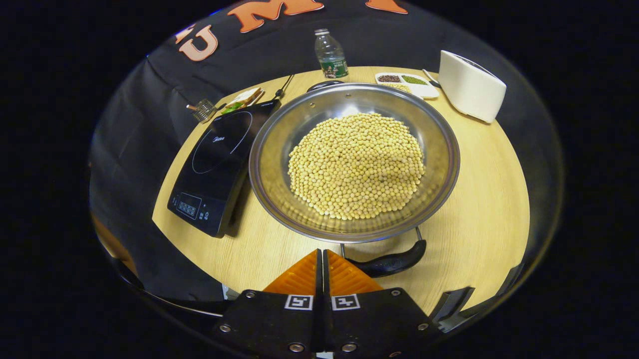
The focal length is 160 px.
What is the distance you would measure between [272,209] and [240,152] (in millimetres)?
144

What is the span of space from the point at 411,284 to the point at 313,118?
0.320 metres

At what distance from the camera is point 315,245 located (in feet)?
0.649

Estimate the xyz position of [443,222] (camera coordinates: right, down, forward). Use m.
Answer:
(0.164, 0.059, 0.162)

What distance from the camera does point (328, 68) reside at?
0.264m

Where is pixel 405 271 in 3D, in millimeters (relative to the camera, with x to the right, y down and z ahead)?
(103, 123, 147)

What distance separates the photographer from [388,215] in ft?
0.570

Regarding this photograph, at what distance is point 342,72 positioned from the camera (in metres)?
0.272

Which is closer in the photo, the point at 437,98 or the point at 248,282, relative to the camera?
the point at 248,282

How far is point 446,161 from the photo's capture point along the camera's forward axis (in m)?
0.153

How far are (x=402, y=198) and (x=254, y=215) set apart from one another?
21.9 centimetres

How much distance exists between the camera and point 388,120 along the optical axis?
22.7 centimetres

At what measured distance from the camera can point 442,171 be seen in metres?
0.154

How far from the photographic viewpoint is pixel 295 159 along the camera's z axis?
24.3cm

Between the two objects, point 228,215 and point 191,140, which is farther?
point 191,140

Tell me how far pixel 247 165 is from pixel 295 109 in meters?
0.131

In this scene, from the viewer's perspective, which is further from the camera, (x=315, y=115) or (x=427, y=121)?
(x=315, y=115)

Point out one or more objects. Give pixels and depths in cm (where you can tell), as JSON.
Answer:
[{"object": "wide steel pot", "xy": [439, 144], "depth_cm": 16.7}, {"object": "plate", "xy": [429, 91], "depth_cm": 26.0}, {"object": "white appliance", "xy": [469, 85]}, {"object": "round wooden table", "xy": [489, 199]}, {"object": "water bottle", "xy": [329, 55]}, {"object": "black induction cooktop", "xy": [214, 159], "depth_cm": 25.7}]
